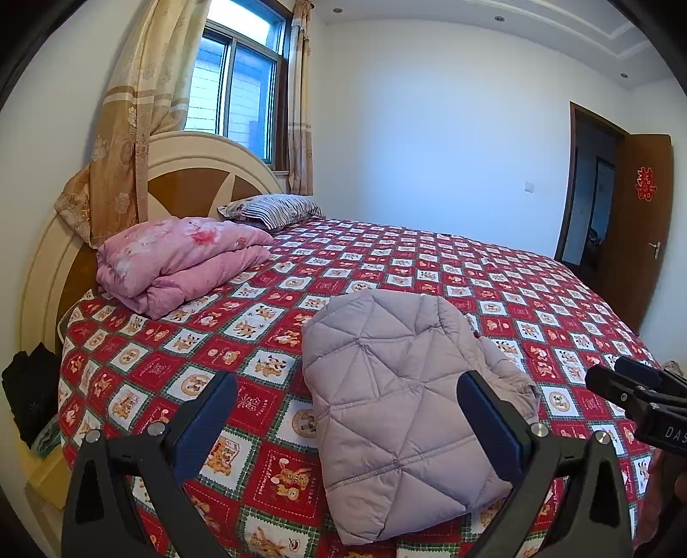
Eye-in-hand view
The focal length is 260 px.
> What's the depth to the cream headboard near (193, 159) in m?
0.94 m.
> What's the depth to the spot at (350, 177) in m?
2.19 m.
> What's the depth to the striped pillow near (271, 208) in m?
1.17 m.
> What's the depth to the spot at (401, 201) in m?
2.19 m.
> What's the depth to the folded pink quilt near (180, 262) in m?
0.53 m.
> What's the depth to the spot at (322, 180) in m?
2.25 m.
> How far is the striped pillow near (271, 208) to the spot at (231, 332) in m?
0.87 m.
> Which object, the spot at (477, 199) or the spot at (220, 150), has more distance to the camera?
The spot at (477, 199).
